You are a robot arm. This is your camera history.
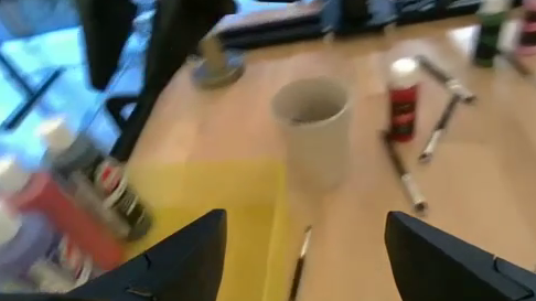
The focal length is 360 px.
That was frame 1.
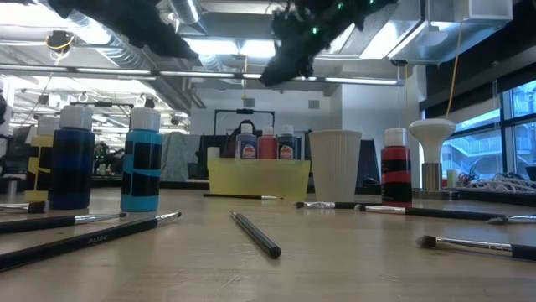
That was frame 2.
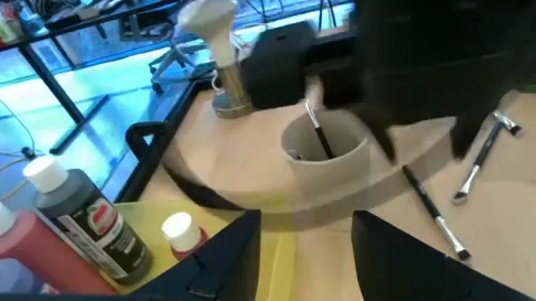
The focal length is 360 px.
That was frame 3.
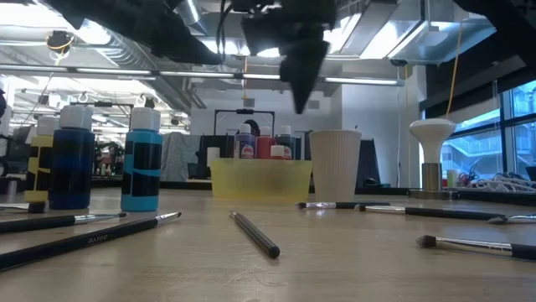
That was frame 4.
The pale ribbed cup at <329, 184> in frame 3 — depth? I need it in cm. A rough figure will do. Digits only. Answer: 31
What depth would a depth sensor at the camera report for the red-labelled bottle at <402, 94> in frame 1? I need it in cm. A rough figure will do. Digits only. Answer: 39
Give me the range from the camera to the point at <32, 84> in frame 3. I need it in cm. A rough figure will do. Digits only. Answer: 397
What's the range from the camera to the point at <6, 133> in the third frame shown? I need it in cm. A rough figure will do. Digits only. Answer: 320
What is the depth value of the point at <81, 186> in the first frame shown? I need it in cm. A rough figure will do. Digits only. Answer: 34
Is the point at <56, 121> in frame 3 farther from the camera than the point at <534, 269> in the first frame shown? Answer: Yep
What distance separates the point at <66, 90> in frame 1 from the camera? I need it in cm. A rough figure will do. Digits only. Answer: 270
